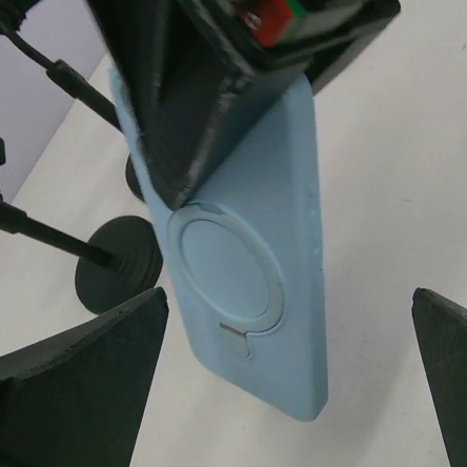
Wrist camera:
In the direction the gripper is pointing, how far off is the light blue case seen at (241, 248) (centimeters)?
0.7 cm
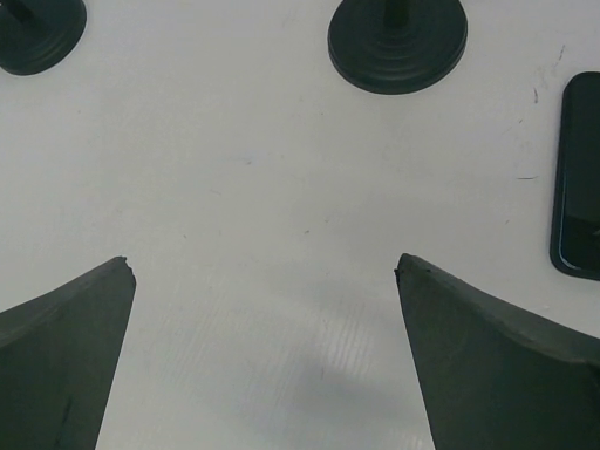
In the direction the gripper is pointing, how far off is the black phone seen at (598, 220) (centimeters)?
10.2 cm
